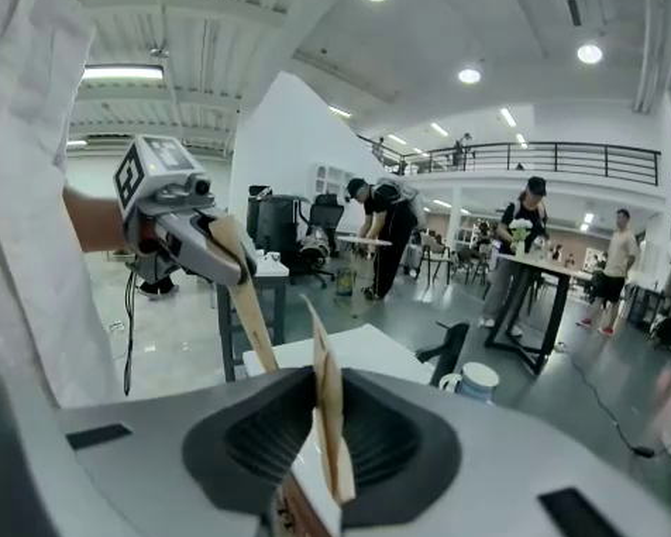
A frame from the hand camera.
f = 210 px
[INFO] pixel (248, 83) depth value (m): 2.2
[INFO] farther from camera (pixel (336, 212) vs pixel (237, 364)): pixel (336, 212)
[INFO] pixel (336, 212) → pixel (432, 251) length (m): 1.8
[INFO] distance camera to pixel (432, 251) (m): 3.4
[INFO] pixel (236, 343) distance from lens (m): 1.4
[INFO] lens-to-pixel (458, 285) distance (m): 3.4
